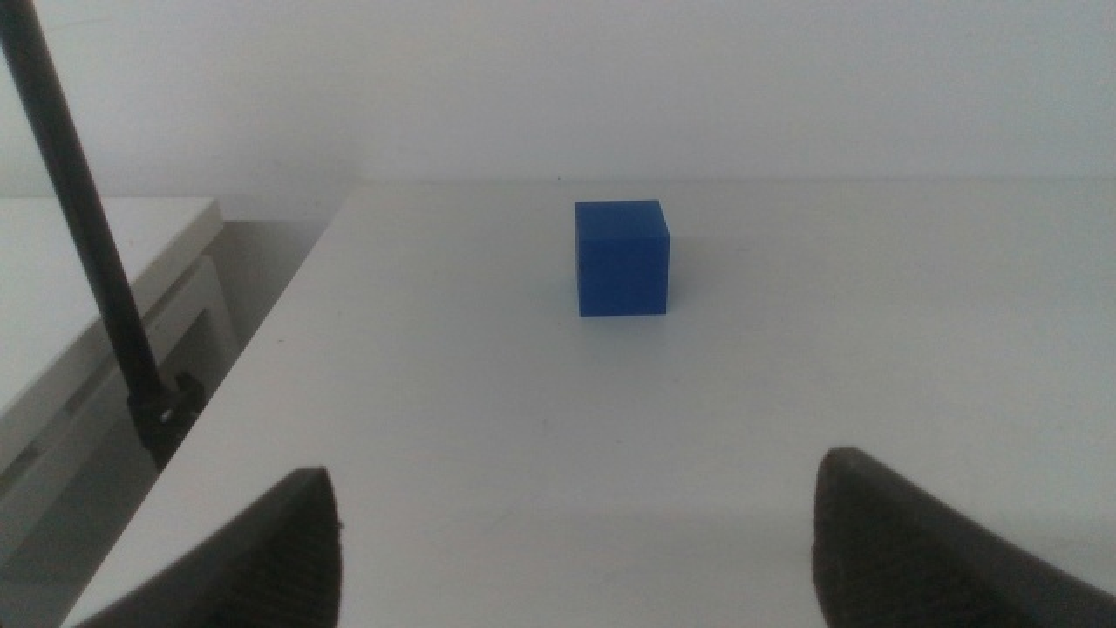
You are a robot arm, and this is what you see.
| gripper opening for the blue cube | 5 centimeters. |
